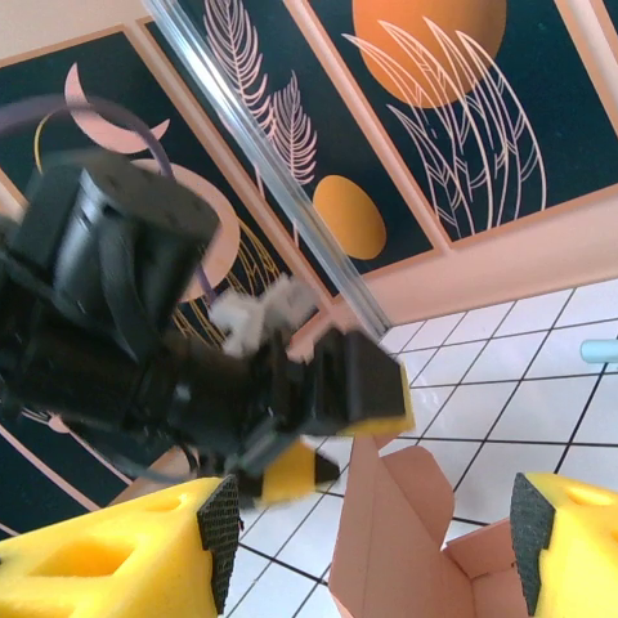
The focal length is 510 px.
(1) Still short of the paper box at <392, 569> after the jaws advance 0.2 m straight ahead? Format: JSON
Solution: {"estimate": false}
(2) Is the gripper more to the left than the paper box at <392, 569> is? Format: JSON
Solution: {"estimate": true}
